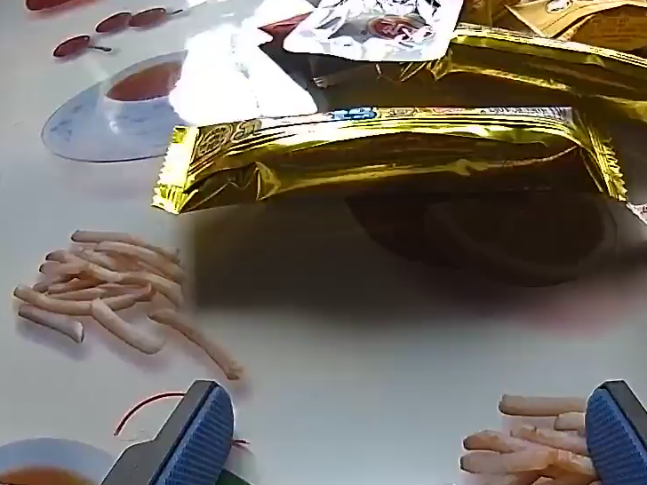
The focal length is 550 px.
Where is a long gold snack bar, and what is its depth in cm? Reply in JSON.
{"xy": [361, 148], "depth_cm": 14.1}
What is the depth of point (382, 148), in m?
0.141
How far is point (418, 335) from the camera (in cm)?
13.3
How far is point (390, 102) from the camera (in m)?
0.178
